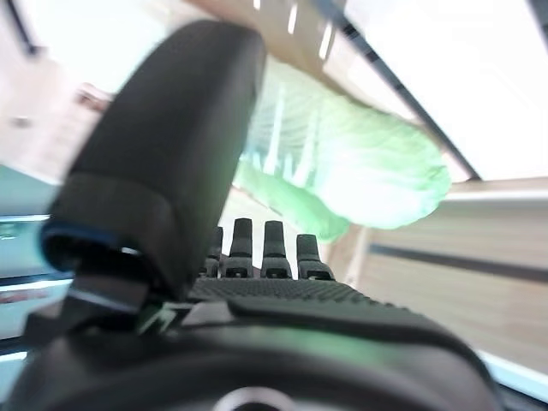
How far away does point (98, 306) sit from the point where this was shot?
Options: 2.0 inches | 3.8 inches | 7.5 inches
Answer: 2.0 inches
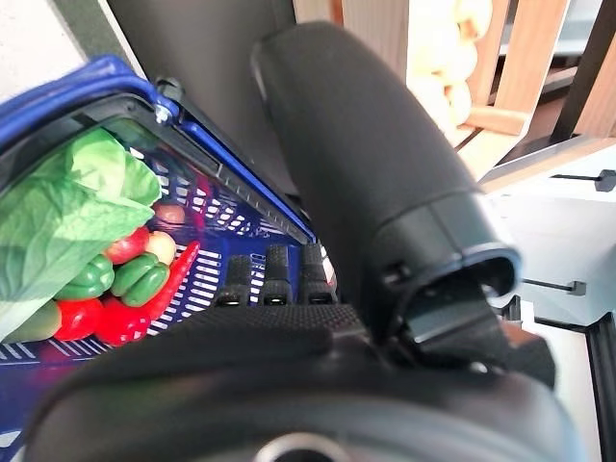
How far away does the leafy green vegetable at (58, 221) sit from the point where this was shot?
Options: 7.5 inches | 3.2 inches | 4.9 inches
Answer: 7.5 inches
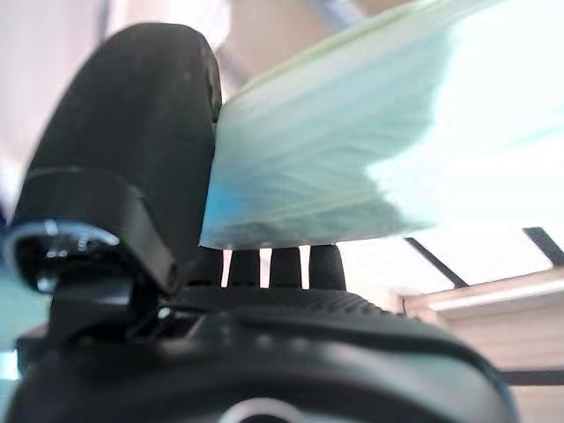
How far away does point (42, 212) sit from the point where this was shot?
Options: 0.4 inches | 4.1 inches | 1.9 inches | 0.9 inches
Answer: 1.9 inches
